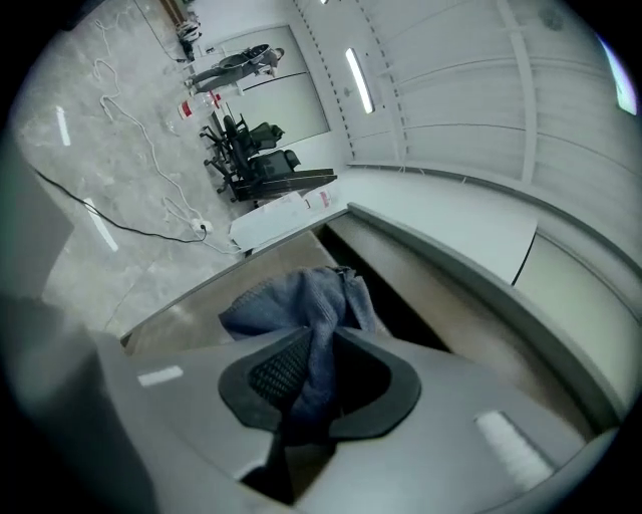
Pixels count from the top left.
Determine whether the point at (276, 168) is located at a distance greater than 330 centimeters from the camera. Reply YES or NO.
NO
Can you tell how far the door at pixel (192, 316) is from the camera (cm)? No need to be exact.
17 centimeters
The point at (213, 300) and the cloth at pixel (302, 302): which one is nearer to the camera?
The cloth at pixel (302, 302)
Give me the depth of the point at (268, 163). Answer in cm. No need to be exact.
186 centimeters
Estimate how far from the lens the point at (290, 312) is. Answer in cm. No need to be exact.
11 centimeters
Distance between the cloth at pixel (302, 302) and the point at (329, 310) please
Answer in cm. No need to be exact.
2 centimeters
